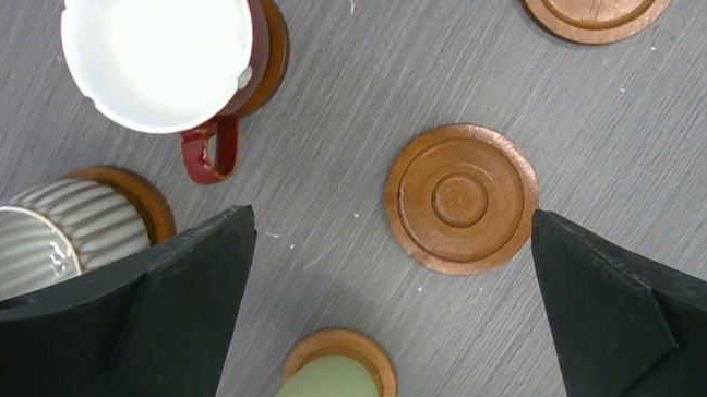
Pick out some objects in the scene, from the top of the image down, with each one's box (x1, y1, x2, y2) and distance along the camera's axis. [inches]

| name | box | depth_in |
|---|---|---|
| round wooden coaster | [385, 124, 539, 275] | 13.3 |
| round wooden coaster | [65, 166, 177, 245] | 13.9 |

